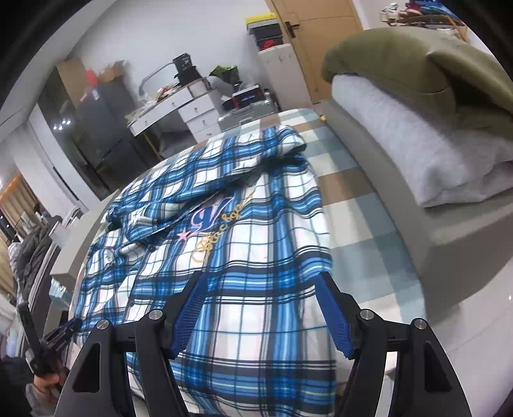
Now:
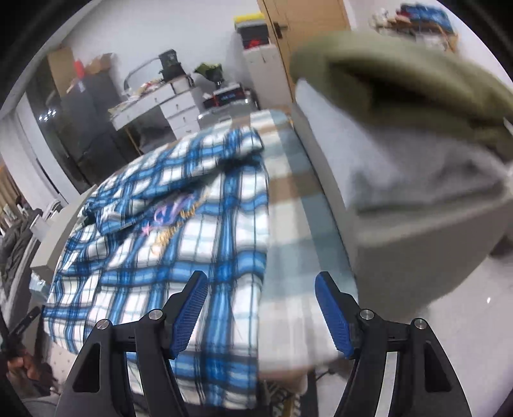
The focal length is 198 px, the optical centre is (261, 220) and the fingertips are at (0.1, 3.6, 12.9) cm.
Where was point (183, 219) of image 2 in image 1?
[227, 222]
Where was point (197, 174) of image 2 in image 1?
[237, 174]
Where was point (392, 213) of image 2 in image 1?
[454, 210]
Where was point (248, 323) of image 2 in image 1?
[324, 333]
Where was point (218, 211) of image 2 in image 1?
[267, 212]
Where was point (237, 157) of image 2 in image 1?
[279, 155]
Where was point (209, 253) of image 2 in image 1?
[264, 258]
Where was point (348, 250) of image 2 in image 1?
[412, 250]
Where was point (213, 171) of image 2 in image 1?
[255, 170]
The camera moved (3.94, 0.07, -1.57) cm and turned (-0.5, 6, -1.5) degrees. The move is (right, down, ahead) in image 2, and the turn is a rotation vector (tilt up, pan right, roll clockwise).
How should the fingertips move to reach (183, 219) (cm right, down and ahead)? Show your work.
Same point in image 1: (227, 222)
Lens distortion: too large to triangulate
Depth by eye ≈ 26.7 cm
Right of the camera ≈ -11.1 cm
Down from the camera ≈ -0.1 cm
Offset = (right, down, depth) - fingertips = (-11.1, -0.1, 26.7) - (0.1, 3.6, 12.9) = (-11.2, -3.7, 13.8) cm
Between the fingers? no
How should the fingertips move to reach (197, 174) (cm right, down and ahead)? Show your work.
Same point in image 1: (237, 174)
Lens distortion: too large to triangulate
Depth by eye ≈ 30.3 cm
Right of the camera ≈ -10.4 cm
Down from the camera ≈ -7.4 cm
Offset = (right, down, depth) - fingertips = (-10.4, -7.4, 30.3) - (0.1, 3.6, 12.9) = (-10.5, -11.0, 17.4) cm
Between the fingers? no
